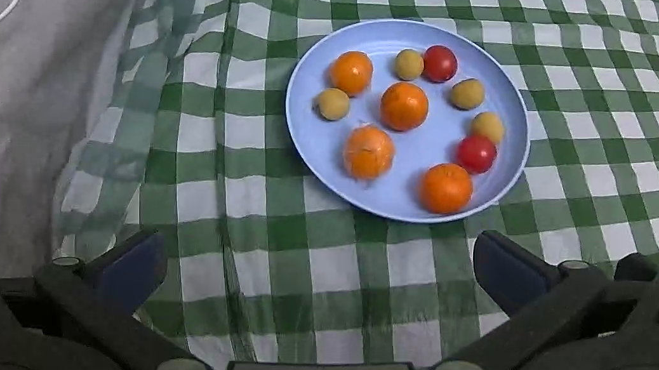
Turn this picture through a half turn: is the red tomato at [440, 61] then on the right or left of it?
Answer:
left
Panning which way, left or right, would carry the red tomato at [440, 61] out of view before it ever reaches the centre?
Answer:
left
